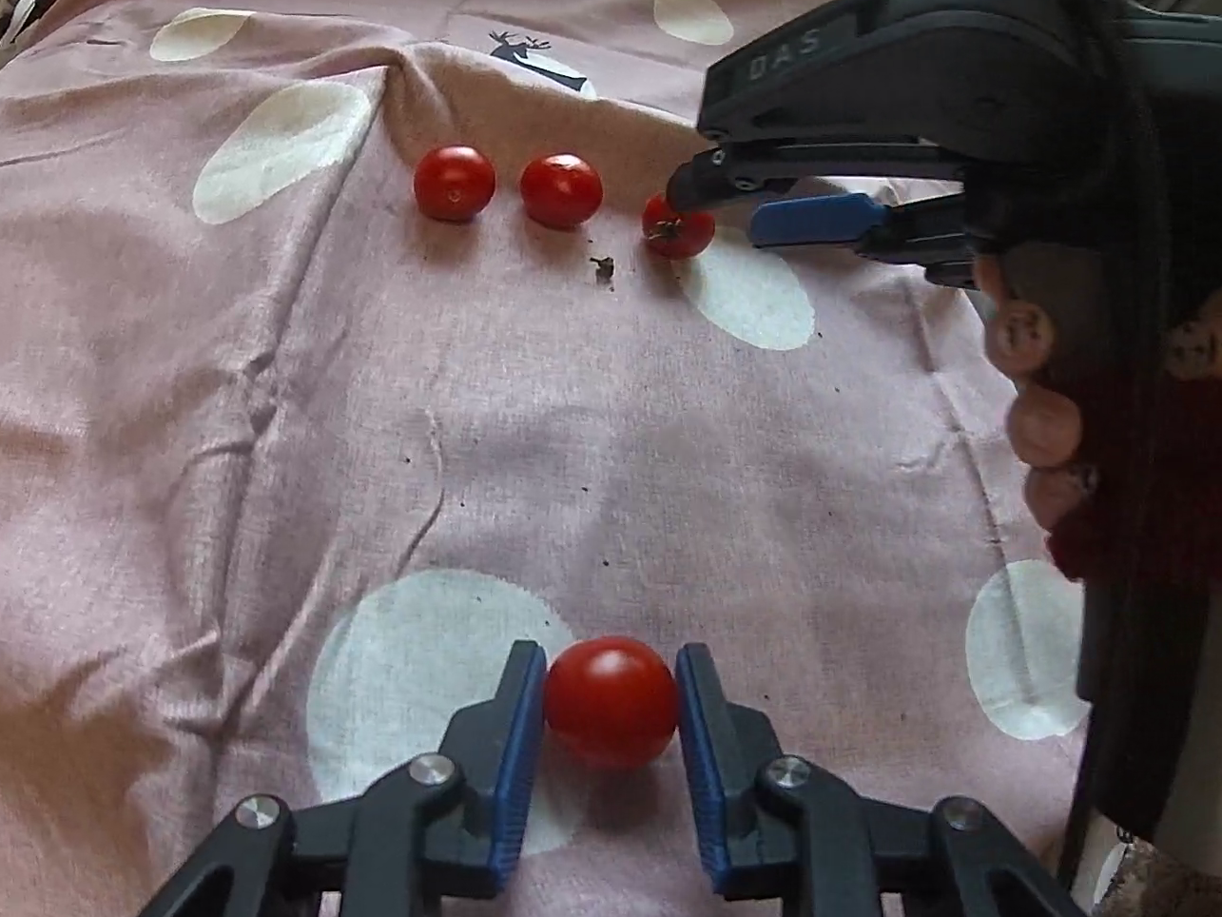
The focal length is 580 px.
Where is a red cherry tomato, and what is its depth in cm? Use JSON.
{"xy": [611, 702], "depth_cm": 10.6}
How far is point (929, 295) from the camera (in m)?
0.235
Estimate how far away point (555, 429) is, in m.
0.158
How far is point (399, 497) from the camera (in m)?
0.133
